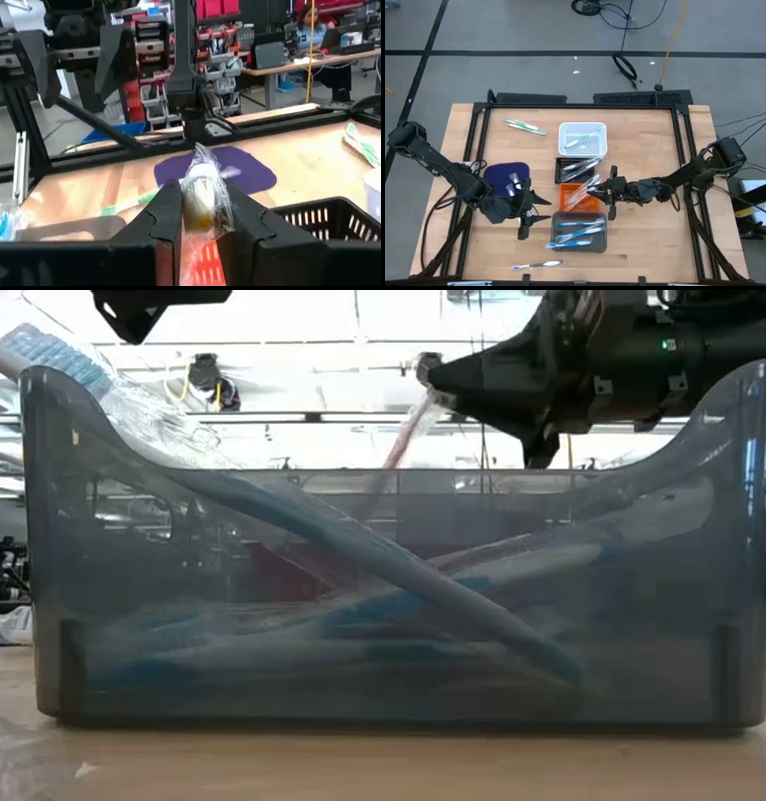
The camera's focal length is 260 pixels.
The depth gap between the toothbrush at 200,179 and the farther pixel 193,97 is 0.447 m.
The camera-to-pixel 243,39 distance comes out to 2.146 m.
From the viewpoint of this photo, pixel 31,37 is 0.220 m away.
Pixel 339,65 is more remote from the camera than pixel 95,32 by 2.453 m.
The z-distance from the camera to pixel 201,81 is 0.546 m.
